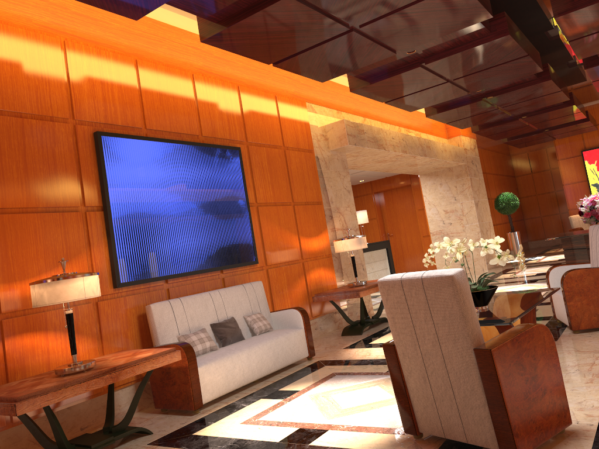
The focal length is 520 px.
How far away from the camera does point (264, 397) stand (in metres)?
4.47

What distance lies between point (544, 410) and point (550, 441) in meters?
0.21

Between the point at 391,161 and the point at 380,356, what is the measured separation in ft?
19.6

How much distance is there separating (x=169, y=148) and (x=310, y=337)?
2.54 m

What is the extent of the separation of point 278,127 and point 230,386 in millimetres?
3806

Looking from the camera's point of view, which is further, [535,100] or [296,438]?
[535,100]

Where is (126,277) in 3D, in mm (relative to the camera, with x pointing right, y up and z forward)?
(-1581, -674, 4741)

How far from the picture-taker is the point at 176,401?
434 centimetres

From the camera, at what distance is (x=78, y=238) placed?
4482mm

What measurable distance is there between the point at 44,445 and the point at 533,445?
3.09m

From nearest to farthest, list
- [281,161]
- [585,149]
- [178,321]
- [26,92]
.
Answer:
[26,92], [178,321], [281,161], [585,149]

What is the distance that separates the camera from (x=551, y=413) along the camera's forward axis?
2643mm

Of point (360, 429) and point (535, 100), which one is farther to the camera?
point (535, 100)

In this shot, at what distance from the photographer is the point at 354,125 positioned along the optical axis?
8.49m

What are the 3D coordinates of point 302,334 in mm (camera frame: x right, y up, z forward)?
(28, -1409, 5575)

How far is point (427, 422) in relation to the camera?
9.45 feet

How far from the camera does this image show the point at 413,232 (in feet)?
52.1

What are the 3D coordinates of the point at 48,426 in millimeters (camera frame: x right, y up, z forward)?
(-1953, -1732, 4029)

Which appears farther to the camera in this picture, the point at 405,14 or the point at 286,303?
the point at 286,303

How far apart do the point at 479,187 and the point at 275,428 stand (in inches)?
456

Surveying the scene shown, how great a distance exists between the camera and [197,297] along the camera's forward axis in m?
5.13

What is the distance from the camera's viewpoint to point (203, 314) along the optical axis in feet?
16.7

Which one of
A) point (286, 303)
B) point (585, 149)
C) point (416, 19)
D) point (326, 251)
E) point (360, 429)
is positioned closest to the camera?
point (360, 429)
